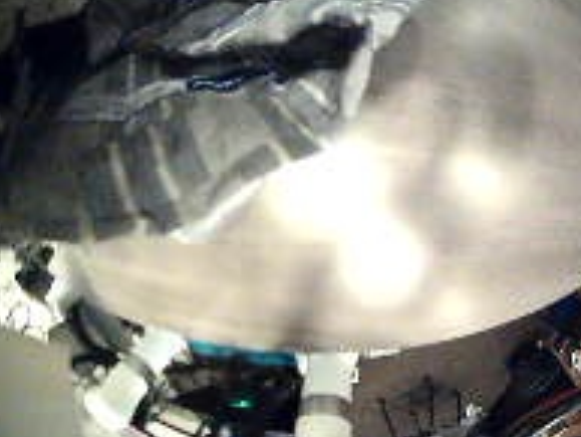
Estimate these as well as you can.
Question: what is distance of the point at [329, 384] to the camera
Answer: 36.1 centimetres

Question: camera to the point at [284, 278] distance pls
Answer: 31.0 centimetres

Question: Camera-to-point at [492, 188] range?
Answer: 20.9 centimetres

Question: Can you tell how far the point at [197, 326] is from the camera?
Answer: 39.5 centimetres

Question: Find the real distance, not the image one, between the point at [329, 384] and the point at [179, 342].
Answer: 42.3 centimetres

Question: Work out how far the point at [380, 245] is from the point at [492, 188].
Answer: 15.9 centimetres

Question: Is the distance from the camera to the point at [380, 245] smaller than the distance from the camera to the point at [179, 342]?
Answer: yes

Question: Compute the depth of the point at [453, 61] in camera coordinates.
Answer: 17.2 centimetres

